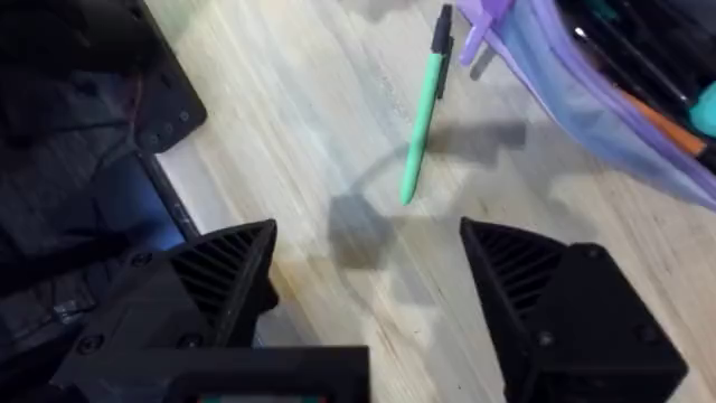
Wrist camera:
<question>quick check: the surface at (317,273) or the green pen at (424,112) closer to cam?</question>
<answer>That would be the green pen at (424,112).</answer>
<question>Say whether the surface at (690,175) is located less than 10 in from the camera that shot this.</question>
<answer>yes</answer>
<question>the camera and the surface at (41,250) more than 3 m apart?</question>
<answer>no</answer>
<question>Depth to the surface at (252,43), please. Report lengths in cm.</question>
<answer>It's about 33.6 cm away.</answer>
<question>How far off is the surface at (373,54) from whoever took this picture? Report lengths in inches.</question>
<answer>Depth: 12.2 in.</answer>
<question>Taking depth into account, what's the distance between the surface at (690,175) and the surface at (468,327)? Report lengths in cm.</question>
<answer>Looks like 18.9 cm.</answer>
